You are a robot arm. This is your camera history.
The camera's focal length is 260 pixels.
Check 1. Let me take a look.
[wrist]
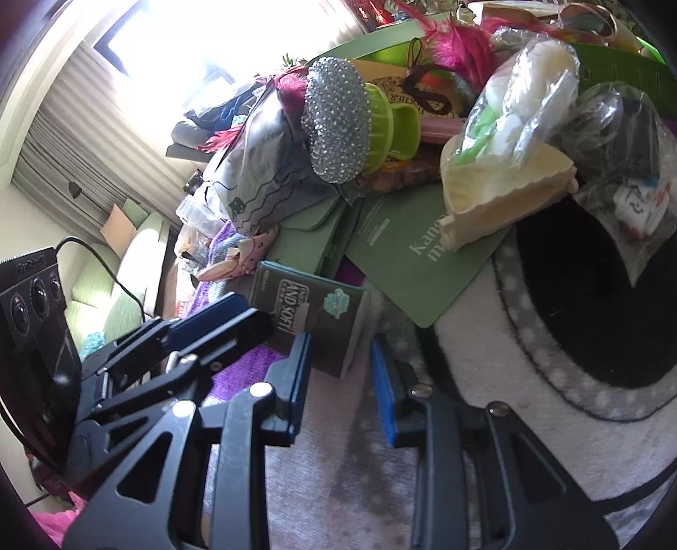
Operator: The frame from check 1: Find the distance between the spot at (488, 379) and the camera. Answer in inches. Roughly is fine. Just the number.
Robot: 3
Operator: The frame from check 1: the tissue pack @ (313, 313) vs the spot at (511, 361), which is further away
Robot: tissue pack @ (313, 313)
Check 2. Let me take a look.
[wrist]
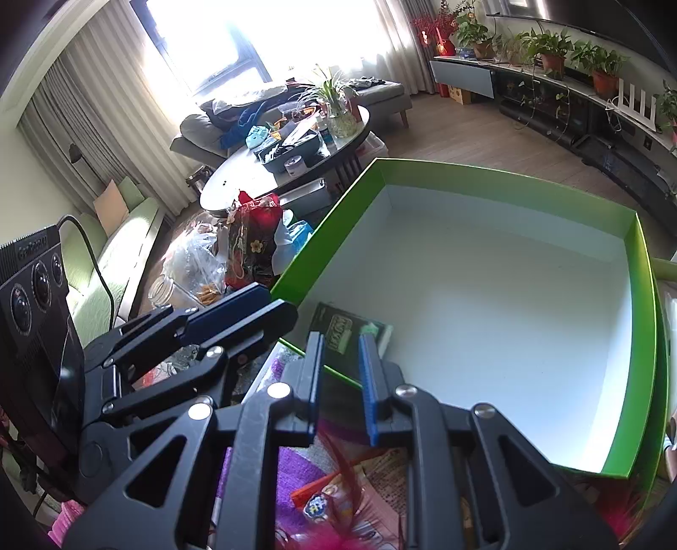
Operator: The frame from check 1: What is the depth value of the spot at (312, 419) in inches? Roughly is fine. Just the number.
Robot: 4
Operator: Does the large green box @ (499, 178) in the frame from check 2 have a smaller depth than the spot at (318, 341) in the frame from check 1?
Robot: Nope
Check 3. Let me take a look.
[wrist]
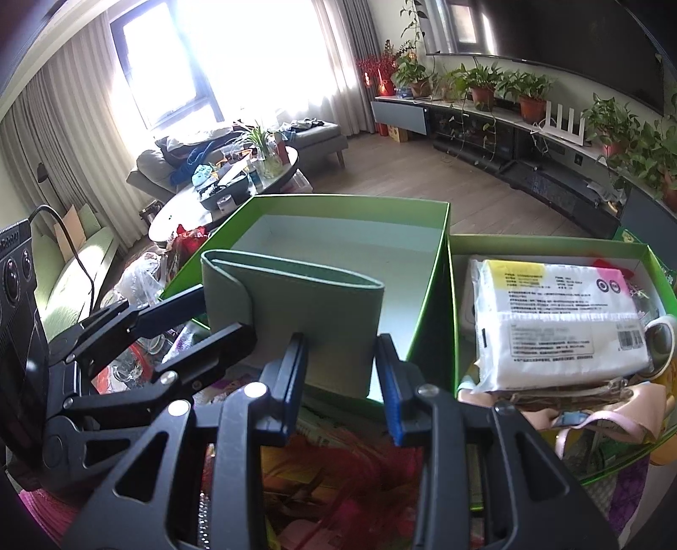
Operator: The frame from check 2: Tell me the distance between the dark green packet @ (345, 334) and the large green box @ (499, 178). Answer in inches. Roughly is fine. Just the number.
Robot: 7
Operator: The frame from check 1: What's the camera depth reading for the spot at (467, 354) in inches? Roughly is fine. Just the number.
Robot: 4
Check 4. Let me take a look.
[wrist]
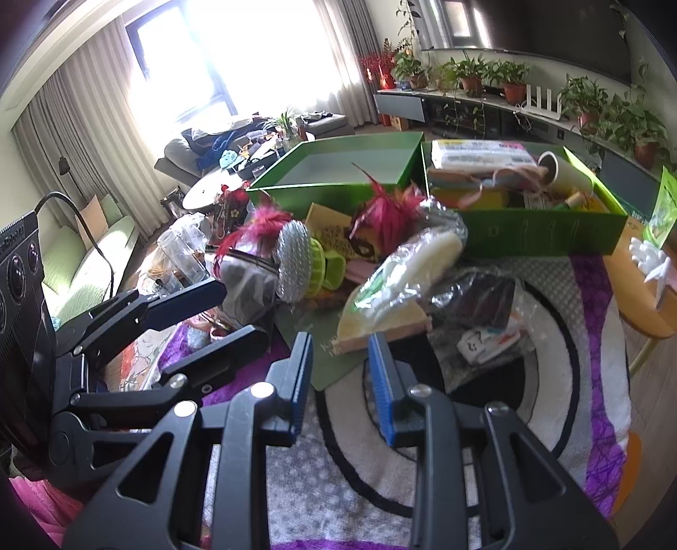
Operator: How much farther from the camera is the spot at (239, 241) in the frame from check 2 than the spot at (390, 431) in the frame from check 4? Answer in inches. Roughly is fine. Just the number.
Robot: 17
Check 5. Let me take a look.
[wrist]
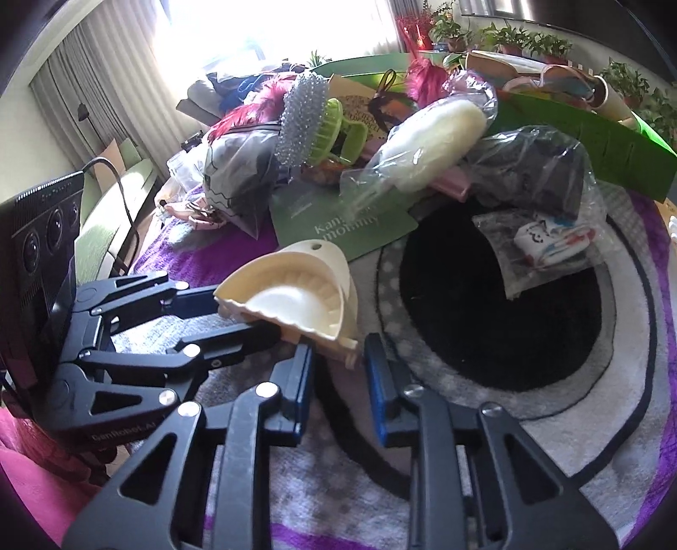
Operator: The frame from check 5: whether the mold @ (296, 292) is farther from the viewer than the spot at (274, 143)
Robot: Nope
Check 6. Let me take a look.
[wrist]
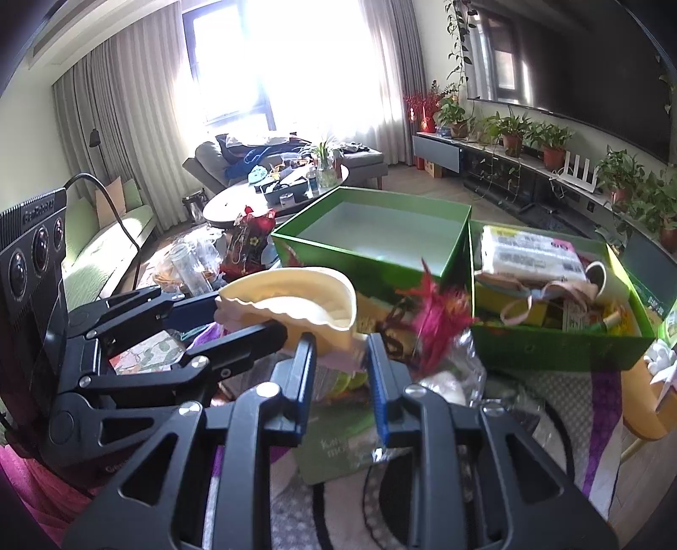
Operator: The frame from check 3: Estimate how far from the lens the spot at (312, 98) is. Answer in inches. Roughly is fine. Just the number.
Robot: 74
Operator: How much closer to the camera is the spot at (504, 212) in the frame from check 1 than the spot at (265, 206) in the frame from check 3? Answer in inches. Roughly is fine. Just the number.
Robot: 10
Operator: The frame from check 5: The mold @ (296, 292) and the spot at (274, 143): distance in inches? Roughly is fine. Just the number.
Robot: 4
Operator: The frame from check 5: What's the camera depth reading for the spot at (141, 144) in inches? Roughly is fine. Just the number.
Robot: 64
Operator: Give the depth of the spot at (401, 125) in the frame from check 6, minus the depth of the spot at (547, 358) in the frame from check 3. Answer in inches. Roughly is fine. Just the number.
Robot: 82
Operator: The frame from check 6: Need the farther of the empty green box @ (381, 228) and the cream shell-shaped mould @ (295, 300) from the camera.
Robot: empty green box
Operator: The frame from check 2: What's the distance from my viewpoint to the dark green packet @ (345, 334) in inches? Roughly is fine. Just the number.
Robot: 8
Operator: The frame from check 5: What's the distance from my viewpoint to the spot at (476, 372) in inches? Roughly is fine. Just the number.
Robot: 4
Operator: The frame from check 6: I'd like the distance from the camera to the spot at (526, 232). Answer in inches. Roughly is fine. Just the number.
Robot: 10
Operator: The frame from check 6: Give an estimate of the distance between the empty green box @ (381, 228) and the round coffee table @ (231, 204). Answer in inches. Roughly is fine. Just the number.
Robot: 36
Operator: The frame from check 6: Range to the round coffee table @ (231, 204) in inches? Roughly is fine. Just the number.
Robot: 43
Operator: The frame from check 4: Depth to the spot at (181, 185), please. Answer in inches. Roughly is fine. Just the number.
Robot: 75
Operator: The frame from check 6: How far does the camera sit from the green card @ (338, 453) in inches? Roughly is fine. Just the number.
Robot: 7
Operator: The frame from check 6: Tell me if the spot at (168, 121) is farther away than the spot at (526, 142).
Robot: Yep
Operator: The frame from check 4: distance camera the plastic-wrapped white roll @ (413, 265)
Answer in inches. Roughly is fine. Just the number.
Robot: 7
